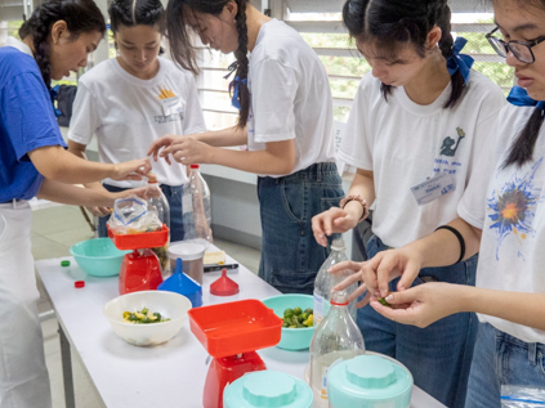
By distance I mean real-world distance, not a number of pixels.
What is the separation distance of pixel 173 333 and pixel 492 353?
788mm

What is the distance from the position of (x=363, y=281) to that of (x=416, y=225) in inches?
16.1

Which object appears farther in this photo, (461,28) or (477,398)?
(461,28)

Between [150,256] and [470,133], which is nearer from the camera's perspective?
[470,133]

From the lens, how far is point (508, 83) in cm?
301

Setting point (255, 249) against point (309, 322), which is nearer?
point (309, 322)

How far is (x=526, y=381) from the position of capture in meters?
1.05

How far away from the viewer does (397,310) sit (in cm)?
101

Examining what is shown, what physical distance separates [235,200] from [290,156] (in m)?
2.77

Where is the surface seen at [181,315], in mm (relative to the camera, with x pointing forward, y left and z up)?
(1481, 235, -290)

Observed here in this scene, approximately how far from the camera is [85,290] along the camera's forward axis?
1823mm

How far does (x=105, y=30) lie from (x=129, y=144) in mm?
683

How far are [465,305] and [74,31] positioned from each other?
1421 millimetres

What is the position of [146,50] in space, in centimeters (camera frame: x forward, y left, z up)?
(235, 51, 62)

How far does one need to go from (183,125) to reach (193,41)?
52 cm

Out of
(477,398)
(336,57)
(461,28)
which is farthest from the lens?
(336,57)

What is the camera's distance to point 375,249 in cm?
162

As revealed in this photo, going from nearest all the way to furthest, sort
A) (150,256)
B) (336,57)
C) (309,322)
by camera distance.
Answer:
1. (309,322)
2. (150,256)
3. (336,57)

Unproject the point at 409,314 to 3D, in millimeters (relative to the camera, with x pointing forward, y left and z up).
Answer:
(1000, -244, -198)

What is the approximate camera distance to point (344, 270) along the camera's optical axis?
1175 mm

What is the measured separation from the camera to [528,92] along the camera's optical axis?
3.24 feet

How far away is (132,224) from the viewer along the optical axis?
1789 millimetres

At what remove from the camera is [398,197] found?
1513 millimetres
